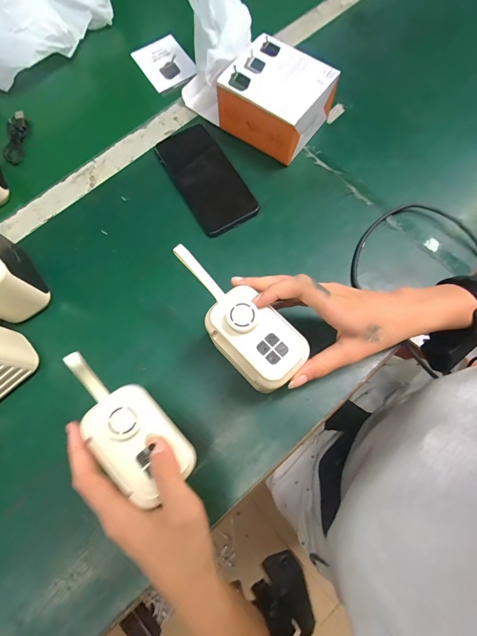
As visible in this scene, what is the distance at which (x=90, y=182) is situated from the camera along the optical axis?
410 mm

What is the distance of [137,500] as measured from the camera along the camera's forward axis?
222 millimetres

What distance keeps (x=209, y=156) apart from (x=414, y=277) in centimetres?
29.2

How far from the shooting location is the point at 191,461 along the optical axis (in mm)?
240

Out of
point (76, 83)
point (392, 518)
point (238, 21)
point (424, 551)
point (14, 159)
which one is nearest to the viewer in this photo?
point (424, 551)

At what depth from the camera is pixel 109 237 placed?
15.39 inches

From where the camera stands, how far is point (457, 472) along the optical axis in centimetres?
20.0

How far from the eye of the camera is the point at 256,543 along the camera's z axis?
1.006 meters

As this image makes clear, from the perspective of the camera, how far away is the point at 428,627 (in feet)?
0.544

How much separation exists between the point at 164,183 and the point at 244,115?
128mm

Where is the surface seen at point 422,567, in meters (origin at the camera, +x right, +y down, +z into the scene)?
(0.107, 0.146, 0.184)

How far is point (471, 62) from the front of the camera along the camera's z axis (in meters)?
0.703

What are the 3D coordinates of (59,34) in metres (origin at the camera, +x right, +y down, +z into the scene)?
(-0.249, -0.395, 0.439)

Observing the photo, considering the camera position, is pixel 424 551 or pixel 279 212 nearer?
pixel 424 551

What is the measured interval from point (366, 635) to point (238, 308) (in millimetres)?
225

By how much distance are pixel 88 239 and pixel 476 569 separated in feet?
1.461

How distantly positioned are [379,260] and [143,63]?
45.3cm

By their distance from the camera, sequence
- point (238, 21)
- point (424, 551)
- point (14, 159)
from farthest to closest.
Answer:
point (14, 159)
point (238, 21)
point (424, 551)

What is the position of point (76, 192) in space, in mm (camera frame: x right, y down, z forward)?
(-208, -162, 407)

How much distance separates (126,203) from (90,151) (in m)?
0.339

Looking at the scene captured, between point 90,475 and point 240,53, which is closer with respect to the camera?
point 90,475

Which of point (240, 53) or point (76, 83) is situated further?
point (76, 83)

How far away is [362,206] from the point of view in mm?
389
